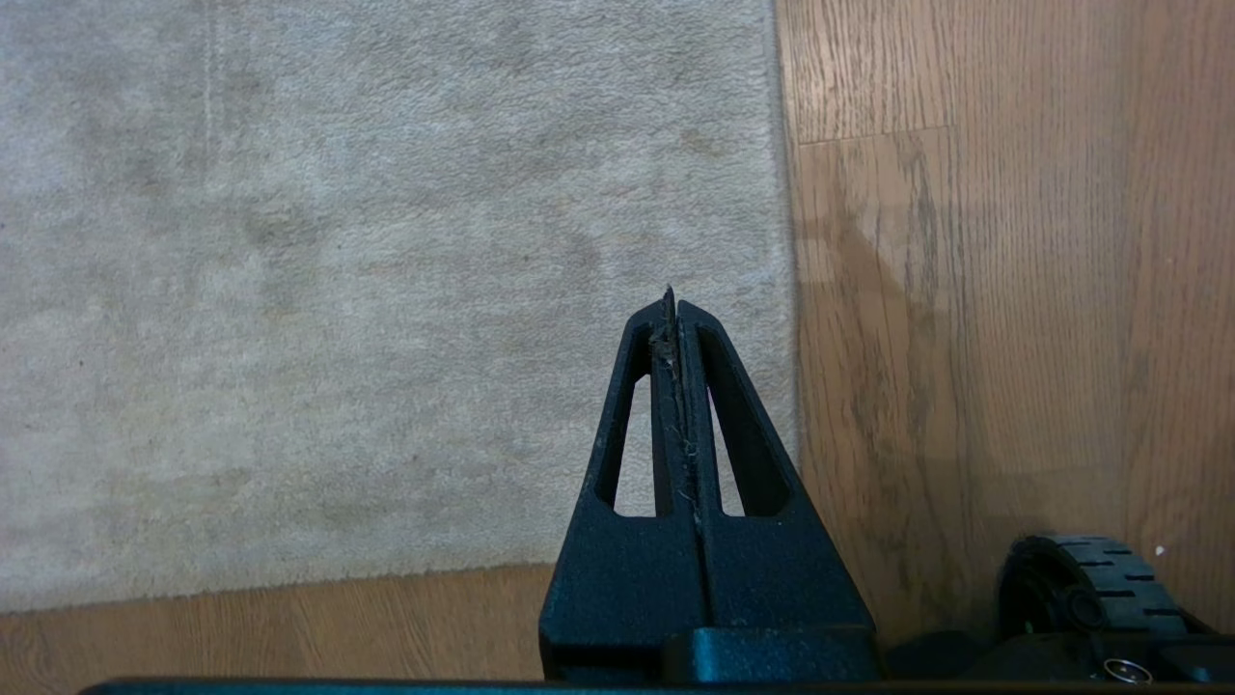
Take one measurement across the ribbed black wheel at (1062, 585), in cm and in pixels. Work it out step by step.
Real size ≈ 12.4 cm
Edge pixels: (1000, 587), (1159, 583)
Apparent size = √((1159 - 1000)² + (587 - 583)²) = 159 px
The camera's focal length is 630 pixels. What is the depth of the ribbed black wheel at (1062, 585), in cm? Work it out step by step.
Distance = focal length · real size / apparent size = 630 · 12.4 / 159 = 49.1 cm
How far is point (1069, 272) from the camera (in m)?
0.521
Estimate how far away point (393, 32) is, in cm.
51.1
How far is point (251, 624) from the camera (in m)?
0.613
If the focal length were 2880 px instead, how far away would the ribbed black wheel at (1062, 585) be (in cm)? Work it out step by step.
Distance = focal length · real size / apparent size = 2880 · 12.4 / 159 = 224.6 cm
